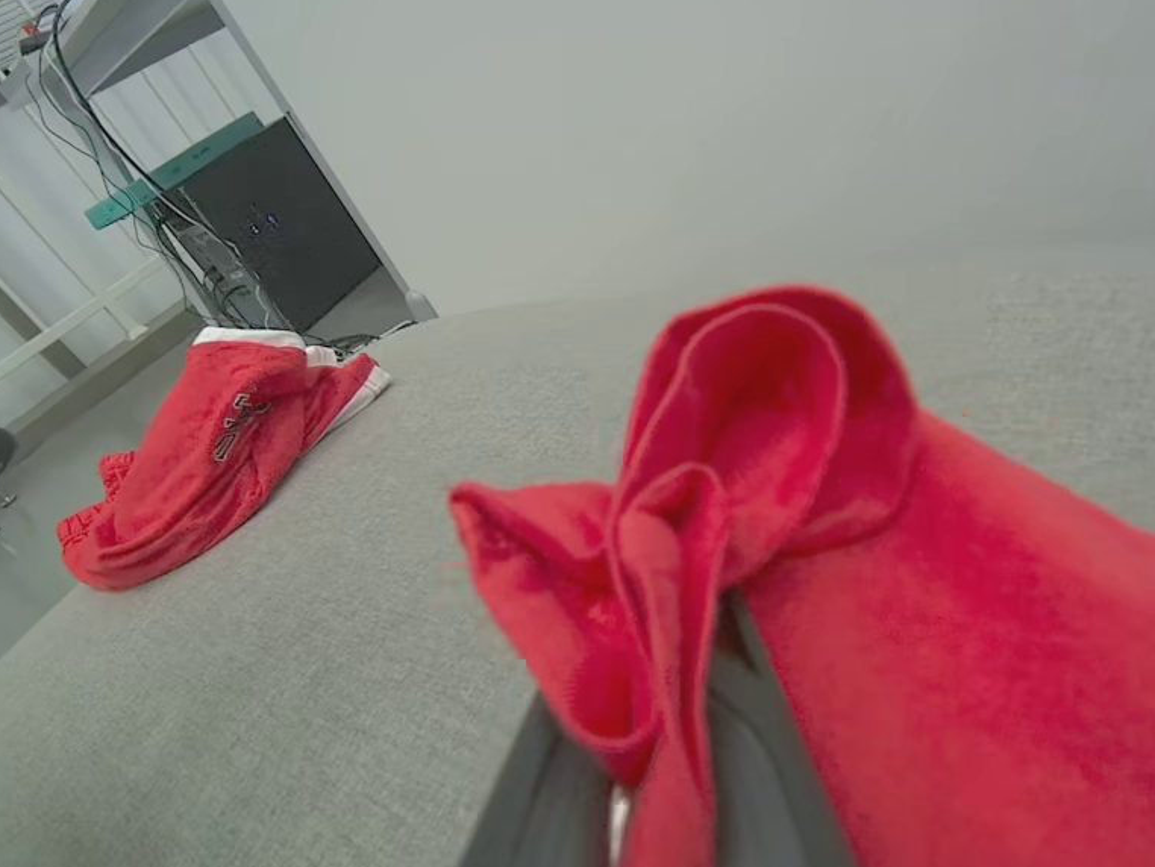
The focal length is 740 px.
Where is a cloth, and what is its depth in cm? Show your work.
Location: (270, 391)
Edge pixels: (71, 572), (308, 346)
Apparent size = √((308 - 71)² + (572 - 346)²) = 327 px
True size ≈ 18.5 cm
Depth = focal length · true size / apparent size = 740 · 18.5 / 327 = 41.9 cm
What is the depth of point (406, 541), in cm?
31.5
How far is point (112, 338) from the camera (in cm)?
261.6
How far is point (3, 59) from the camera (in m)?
2.052
